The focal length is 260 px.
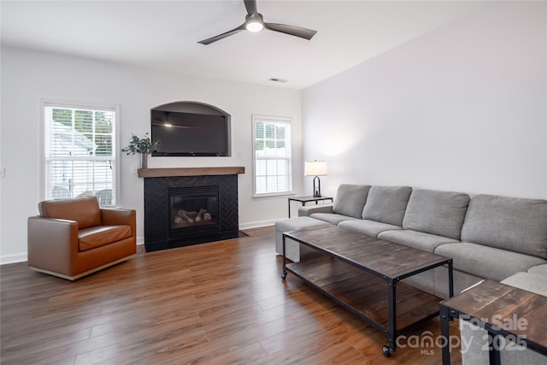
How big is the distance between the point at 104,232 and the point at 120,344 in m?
1.64

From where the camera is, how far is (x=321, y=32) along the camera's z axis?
10.1 feet

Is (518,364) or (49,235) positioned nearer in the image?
(518,364)

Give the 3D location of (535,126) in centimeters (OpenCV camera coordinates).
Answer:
(232, -50, 233)

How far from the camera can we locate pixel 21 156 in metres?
3.38

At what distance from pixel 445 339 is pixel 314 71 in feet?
13.3

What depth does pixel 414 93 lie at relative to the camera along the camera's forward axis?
3.31 metres

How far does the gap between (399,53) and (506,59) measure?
4.03 feet

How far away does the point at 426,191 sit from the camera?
297 cm

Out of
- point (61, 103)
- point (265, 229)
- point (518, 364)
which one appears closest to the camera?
point (518, 364)

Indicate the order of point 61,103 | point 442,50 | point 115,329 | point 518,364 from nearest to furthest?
point 518,364 → point 115,329 → point 442,50 → point 61,103

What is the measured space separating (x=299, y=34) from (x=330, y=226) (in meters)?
2.05

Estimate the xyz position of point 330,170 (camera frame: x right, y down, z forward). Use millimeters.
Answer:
(1035, -218, 4793)

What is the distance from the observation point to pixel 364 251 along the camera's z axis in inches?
83.7

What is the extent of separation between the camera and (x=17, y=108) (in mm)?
3357

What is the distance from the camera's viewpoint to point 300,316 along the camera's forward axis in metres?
2.04

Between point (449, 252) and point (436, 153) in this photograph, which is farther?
point (436, 153)

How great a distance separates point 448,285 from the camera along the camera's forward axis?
2.09 metres

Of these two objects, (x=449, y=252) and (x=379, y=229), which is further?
(x=379, y=229)

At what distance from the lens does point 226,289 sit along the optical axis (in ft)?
8.27

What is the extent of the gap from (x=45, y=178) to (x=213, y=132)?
2.44 metres

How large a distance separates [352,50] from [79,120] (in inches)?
154

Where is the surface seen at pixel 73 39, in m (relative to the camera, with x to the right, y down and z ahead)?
(-2.39, -1.70, 3.14)
